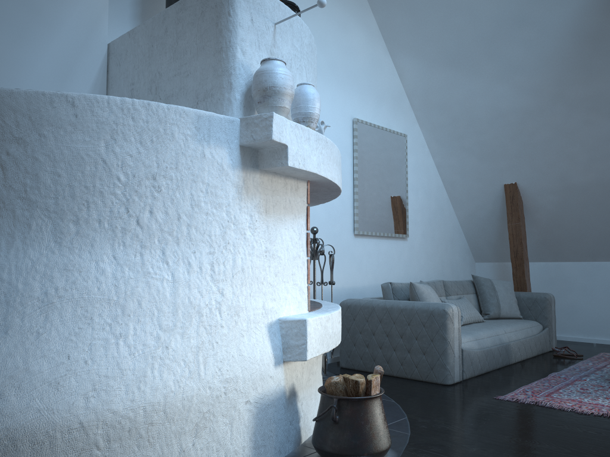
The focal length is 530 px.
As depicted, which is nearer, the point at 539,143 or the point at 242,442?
the point at 242,442

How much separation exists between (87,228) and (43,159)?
0.31m

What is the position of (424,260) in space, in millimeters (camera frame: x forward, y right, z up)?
(6271, 1418, -385)

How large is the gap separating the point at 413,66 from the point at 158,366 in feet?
16.0

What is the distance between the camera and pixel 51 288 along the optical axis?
1.92m

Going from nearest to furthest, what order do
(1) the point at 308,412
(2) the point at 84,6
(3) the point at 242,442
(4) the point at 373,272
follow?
(3) the point at 242,442, (1) the point at 308,412, (2) the point at 84,6, (4) the point at 373,272

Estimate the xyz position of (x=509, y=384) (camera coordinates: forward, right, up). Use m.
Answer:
(4.05, 1.56, -1.19)

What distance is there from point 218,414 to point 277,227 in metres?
0.92

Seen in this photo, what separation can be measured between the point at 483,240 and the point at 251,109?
5.12m

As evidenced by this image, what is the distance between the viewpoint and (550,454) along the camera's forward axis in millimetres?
2528

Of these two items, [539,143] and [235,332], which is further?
[539,143]

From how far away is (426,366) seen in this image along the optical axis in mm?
4096

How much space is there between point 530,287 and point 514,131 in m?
1.87

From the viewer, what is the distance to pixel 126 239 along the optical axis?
210 cm

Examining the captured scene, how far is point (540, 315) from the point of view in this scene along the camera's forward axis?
5624mm

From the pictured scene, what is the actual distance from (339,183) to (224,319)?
120 centimetres

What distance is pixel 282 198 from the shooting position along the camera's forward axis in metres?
2.68

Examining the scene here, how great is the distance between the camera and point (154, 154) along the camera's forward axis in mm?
2187

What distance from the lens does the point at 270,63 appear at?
2456mm

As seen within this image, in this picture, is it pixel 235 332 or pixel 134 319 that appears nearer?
pixel 134 319

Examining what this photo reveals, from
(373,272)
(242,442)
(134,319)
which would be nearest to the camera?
(134,319)

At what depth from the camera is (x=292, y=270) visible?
8.92 feet

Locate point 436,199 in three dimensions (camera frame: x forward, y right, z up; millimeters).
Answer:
(6562, 1639, 359)
